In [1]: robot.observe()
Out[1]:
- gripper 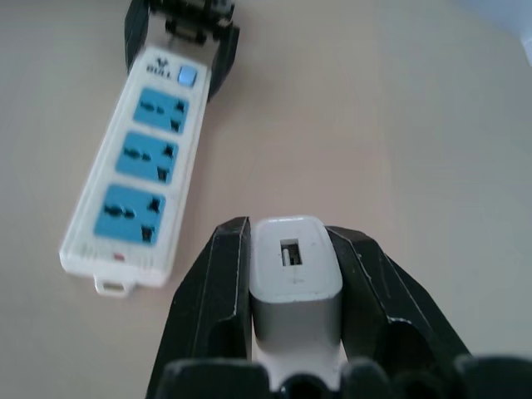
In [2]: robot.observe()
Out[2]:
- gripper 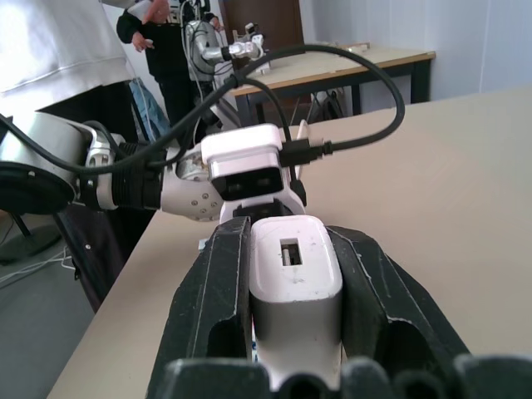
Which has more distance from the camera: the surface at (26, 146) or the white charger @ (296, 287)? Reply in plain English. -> the surface at (26, 146)
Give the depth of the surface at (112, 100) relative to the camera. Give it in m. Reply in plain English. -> Close to 0.921 m.
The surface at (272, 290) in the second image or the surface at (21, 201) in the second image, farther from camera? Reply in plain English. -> That would be the surface at (21, 201) in the second image.
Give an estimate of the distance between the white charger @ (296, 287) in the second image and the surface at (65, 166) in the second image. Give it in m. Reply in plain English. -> Best guess: 0.208 m.
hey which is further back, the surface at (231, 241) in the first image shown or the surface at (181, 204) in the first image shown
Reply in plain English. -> Farther: the surface at (181, 204) in the first image shown
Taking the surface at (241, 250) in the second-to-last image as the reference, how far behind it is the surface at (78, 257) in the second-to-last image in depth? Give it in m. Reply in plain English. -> Around 0.105 m deeper.
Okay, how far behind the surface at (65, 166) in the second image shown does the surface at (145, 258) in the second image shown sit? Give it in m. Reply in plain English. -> I'd say 0.130 m.
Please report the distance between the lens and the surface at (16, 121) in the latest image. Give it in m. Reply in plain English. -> Depth: 0.245 m.
